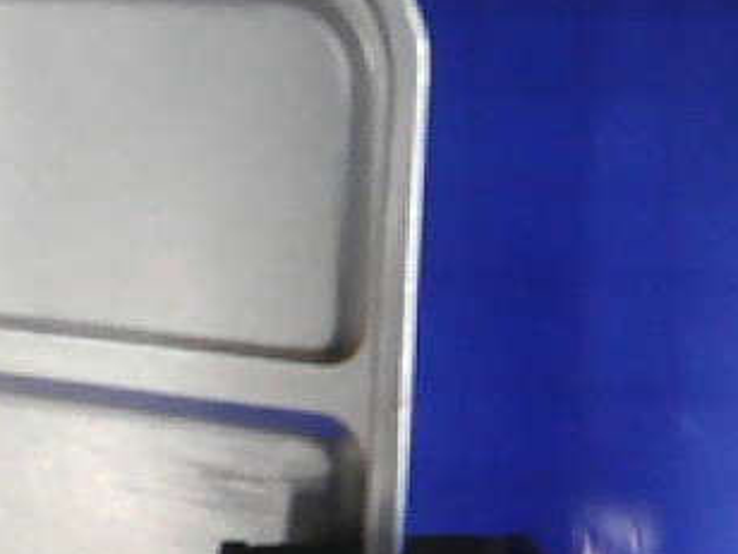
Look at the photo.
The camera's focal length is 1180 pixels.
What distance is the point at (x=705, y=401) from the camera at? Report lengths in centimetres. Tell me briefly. The point at (x=705, y=401) sits 34.2 cm from the camera.
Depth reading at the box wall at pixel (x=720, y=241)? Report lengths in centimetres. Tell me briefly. In camera coordinates, the box wall at pixel (x=720, y=241) has a depth of 35.0 cm.
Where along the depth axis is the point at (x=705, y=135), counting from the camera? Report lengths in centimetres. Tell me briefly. The point at (x=705, y=135) is at a depth of 35.8 cm.
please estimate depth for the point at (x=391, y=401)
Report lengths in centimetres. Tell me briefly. Seen from the camera, the point at (x=391, y=401) lies at a depth of 12.9 cm.
